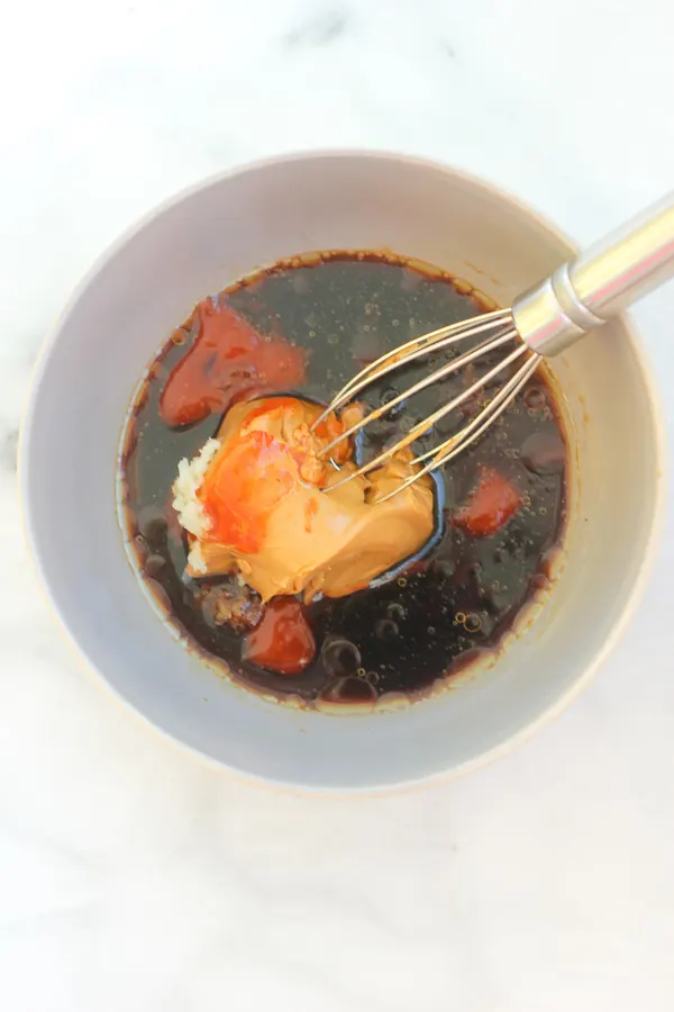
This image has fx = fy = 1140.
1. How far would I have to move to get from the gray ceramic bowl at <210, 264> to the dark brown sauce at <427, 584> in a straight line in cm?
9.7 cm
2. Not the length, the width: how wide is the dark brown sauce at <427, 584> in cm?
11.4 cm
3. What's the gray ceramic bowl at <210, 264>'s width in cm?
15.7 cm
